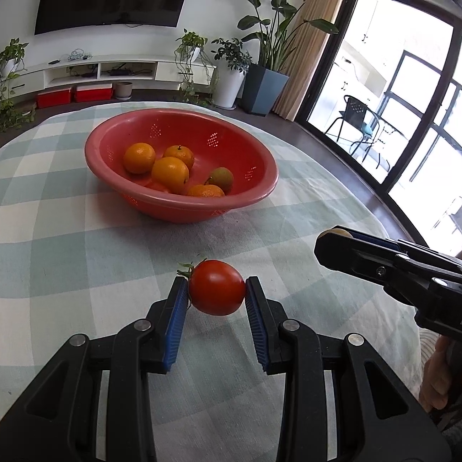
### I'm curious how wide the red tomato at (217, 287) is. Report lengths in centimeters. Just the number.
3.0

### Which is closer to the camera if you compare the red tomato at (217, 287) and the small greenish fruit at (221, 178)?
red tomato

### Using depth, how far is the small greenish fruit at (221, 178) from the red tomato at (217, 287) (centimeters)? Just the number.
15.5

